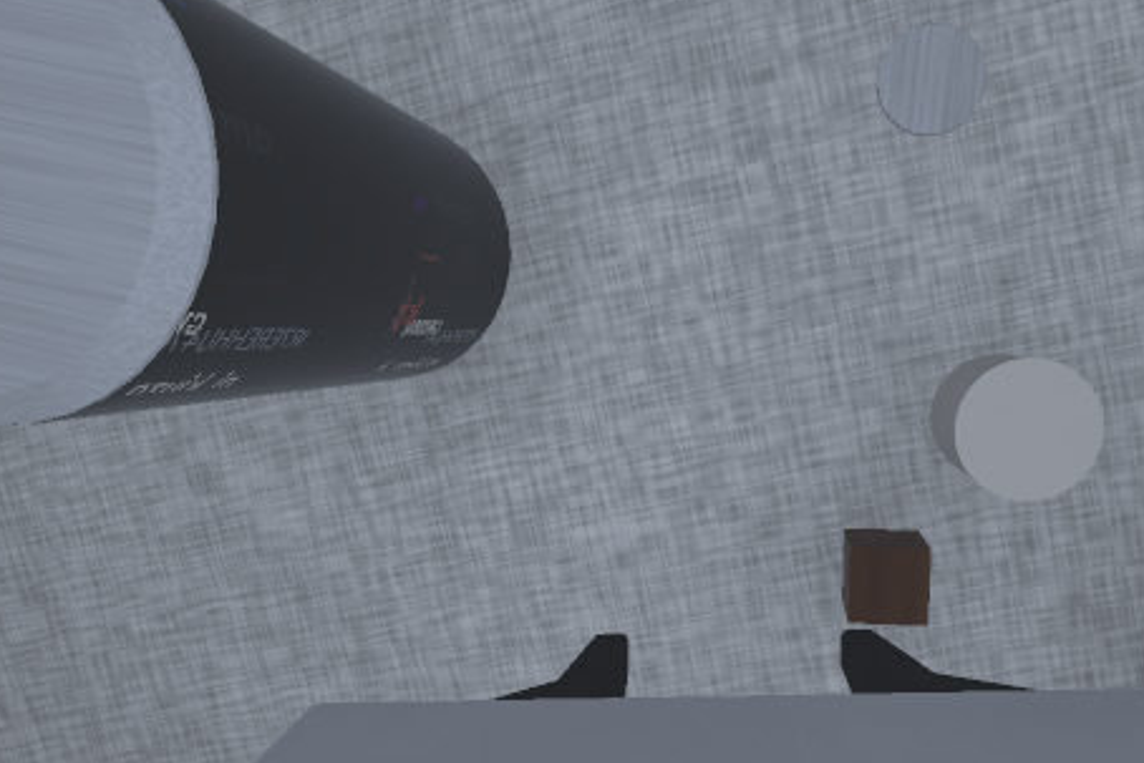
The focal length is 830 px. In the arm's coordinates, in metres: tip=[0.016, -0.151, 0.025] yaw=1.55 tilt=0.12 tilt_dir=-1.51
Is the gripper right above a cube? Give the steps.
Cube: pixel (885, 577)
Where the gripper would land: (745, 573)
Offset right in the image ≈ 0.035 m
Offset up in the image ≈ 0.005 m
Image right, in the arm's axes = (cos(yaw), sin(yaw)) = (cos(1.55), sin(1.55)) = (0.021, 1.000)
Image up, in the arm's axes = (-sin(yaw), cos(yaw)) = (-1.000, 0.021)
Move = offset right × image right + offset up × image up = 0.035 × (0.021, 1.000) + 0.005 × (-1.000, 0.021) = (-0.004, 0.035) m
Target = tip + move = (0.016, -0.151) + (-0.004, 0.035) = (0.012, -0.116) m
Distance to move = √((-0.004)² + 0.035²) = 0.035 m
Lined up (within 0.02 m)? 0.035 ≥ 0.02, so no
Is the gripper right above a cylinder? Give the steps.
Cylinder: pixel (1019, 424)
Where the gripper would land: (745, 573)
Offset right in the image ≈ 0.061 m
Offset up in the image ≈ 0.043 m
Image right, in the arm's axes = (cos(yaw), sin(yaw)) = (cos(1.55), sin(1.55)) = (0.021, 1.000)
Image up, in the arm's axes = (-sin(yaw), cos(yaw)) = (-1.000, 0.021)
Move = offset right × image right + offset up × image up = 0.061 × (0.021, 1.000) + 0.043 × (-1.000, 0.021) = (-0.042, 0.062) m
Target = tip + move = (0.016, -0.151) + (-0.042, 0.062) = (-0.026, -0.089) m
Distance to move = √((-0.042)² + 0.062²) = 0.075 m
Lined up (within 0.02 m)? 0.075 ≥ 0.02, so no
